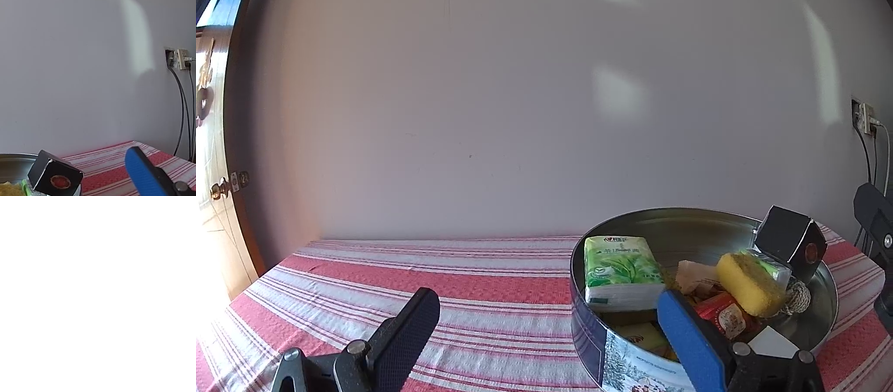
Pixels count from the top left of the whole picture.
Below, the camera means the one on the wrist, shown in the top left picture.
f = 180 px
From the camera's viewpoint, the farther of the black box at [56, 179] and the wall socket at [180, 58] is the wall socket.
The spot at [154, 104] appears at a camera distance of 639 mm.
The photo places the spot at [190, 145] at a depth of 744 mm.
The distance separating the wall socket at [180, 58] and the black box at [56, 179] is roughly 678 mm.
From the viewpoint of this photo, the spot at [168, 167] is 359 mm away.
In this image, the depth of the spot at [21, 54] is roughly 415 mm.
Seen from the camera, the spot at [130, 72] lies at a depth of 576 mm.
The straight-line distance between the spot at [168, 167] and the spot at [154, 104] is 309 mm.
